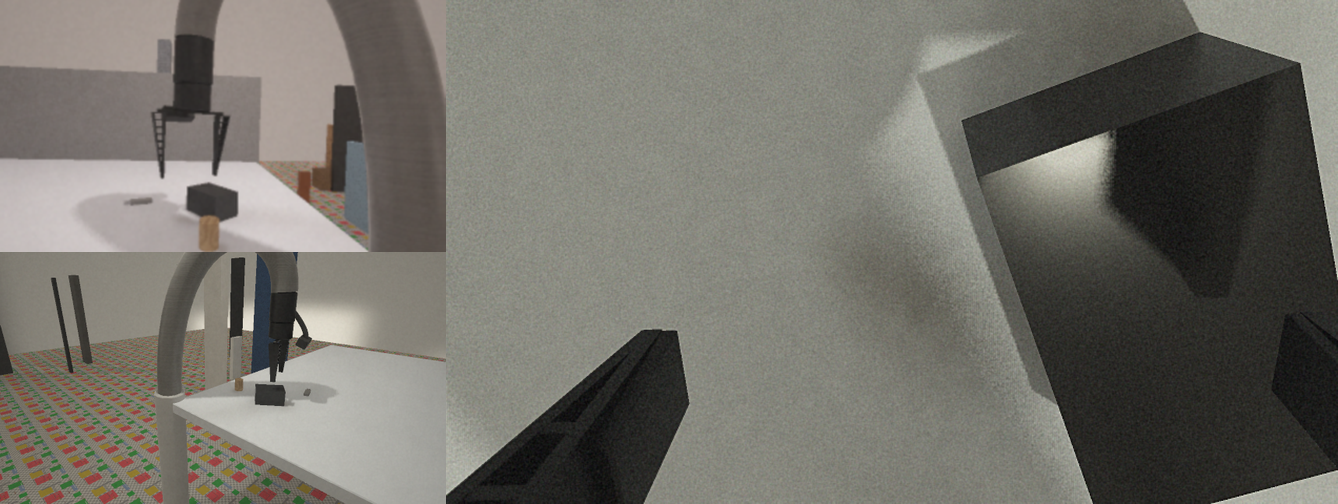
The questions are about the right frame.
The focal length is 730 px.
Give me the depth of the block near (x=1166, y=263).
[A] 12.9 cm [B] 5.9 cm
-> A
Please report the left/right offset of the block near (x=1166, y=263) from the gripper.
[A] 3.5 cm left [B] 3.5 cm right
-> B
